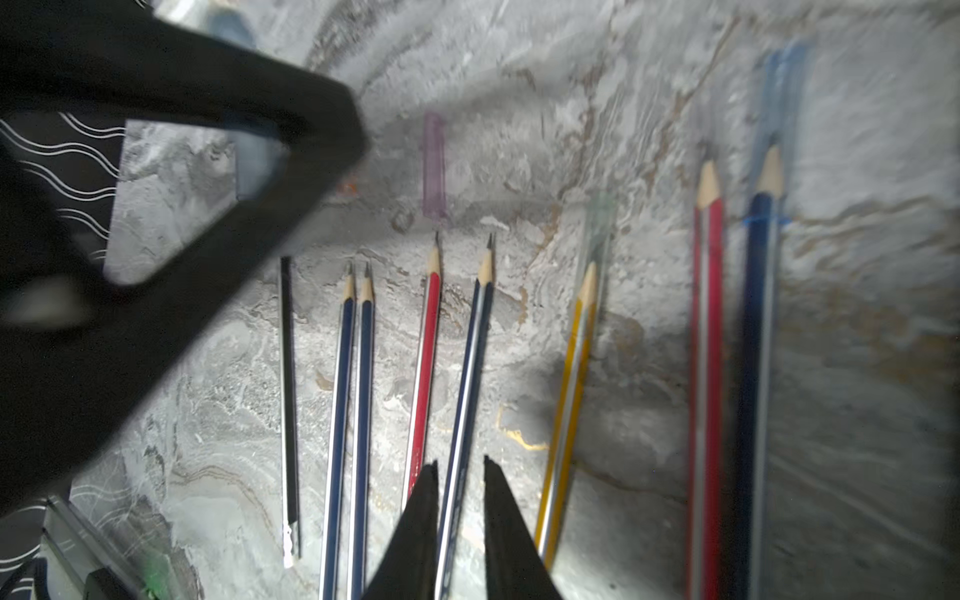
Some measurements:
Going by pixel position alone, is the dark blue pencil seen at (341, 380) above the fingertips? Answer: yep
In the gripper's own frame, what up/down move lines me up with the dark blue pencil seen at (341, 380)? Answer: down: 2.6 centimeters
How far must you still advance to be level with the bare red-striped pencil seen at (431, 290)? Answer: 7.2 centimeters
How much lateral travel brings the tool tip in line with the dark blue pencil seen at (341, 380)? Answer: left: 6.4 centimeters
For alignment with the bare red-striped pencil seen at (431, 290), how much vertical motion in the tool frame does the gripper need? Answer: up: 2.2 centimeters
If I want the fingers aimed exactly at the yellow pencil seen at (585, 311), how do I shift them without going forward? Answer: right: 4.0 centimeters, up: 3.2 centimeters
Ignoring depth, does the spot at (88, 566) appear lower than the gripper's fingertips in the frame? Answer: yep
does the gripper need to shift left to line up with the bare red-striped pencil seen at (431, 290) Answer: yep
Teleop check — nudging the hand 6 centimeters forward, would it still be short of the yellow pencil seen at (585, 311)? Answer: nope
